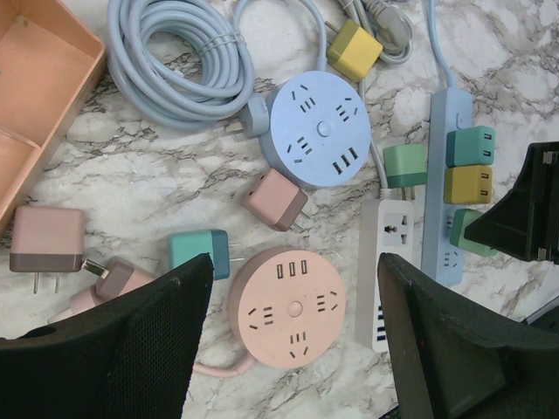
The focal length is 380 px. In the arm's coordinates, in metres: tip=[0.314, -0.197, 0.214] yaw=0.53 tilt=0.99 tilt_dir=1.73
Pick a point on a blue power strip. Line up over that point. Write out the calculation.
Blue power strip: at (442, 261)
Spot straight below the gripper: (197, 240)
Gap right in the image ≈ 0.274 m
Gap up in the image ≈ -0.033 m
Image right, in the arm's axes = (cos(yaw), sin(yaw)) = (cos(0.53), sin(0.53)) = (0.863, 0.506)
Image up, in the arm's axes = (-sin(yaw), cos(yaw)) = (-0.506, 0.863)
Move = gap right × image right + gap up × image up = 0.274 × (0.863, 0.506) + (-0.033) × (-0.506, 0.863) = (0.253, 0.110) m
Goal = tip + move = (0.314, -0.197) + (0.253, 0.110) = (0.567, -0.087) m
Distance to move = √(0.253² + 0.110²) = 0.276 m
Lined up to begin with (within 0.02 m)? 0.276 ≥ 0.02, so no
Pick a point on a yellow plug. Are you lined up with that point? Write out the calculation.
Yellow plug: at (355, 50)
Spot straight below the gripper: (197, 240)
Gap right in the image ≈ 0.146 m
Gap up in the image ≈ 0.180 m
Image right, in the arm's axes = (cos(yaw), sin(yaw)) = (cos(0.53), sin(0.53)) = (0.863, 0.506)
Image up, in the arm's axes = (-sin(yaw), cos(yaw)) = (-0.506, 0.863)
Move = gap right × image right + gap up × image up = 0.146 × (0.863, 0.506) + 0.180 × (-0.506, 0.863) = (0.035, 0.229) m
Goal = tip + move = (0.314, -0.197) + (0.035, 0.229) = (0.349, 0.032) m
Distance to move = √(0.035² + 0.229²) = 0.232 m
Lined up (within 0.02 m)? 0.232 ≥ 0.02, so no
